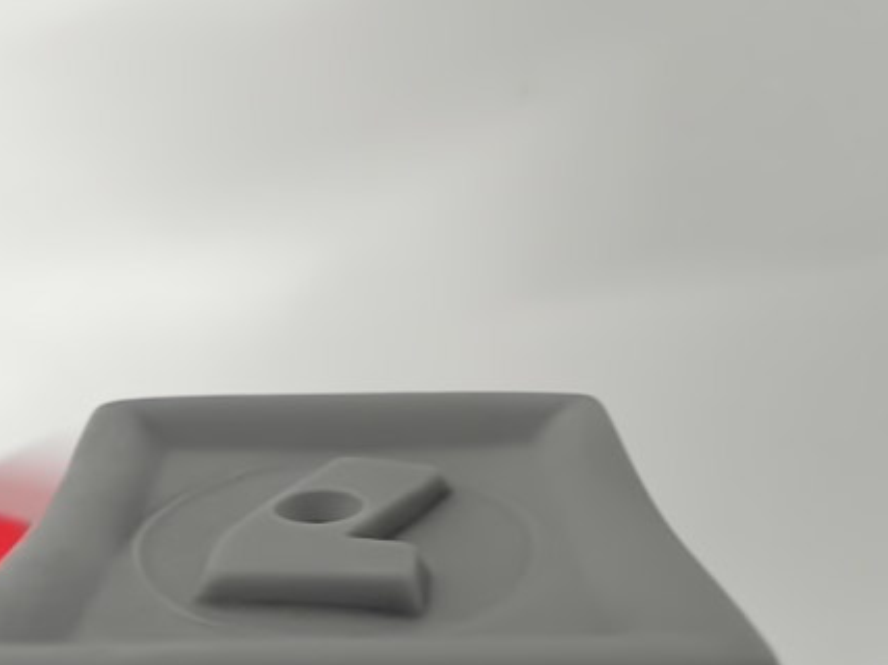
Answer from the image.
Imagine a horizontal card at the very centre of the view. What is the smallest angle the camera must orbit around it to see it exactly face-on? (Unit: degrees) 15
